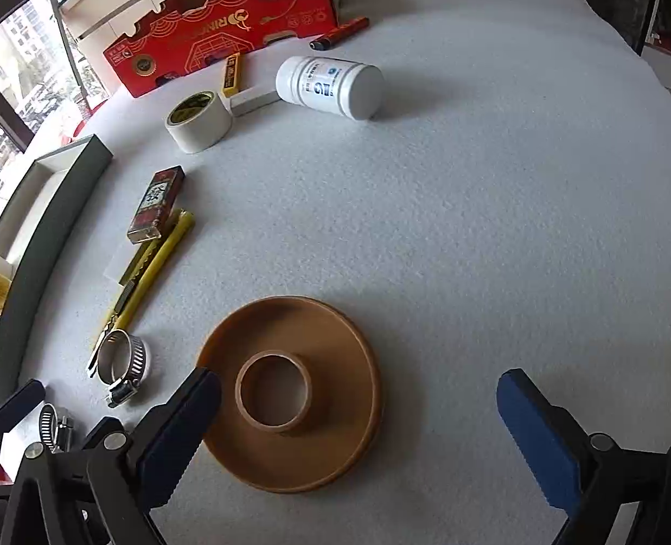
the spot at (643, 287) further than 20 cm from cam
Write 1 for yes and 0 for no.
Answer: 0
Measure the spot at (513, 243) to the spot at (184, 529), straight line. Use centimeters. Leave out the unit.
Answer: 21.9
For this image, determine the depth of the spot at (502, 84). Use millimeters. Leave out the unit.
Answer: 203
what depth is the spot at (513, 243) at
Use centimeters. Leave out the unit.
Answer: 14.7
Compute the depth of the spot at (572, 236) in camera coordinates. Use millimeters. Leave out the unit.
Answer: 141
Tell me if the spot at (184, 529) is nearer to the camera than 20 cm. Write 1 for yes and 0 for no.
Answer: 1
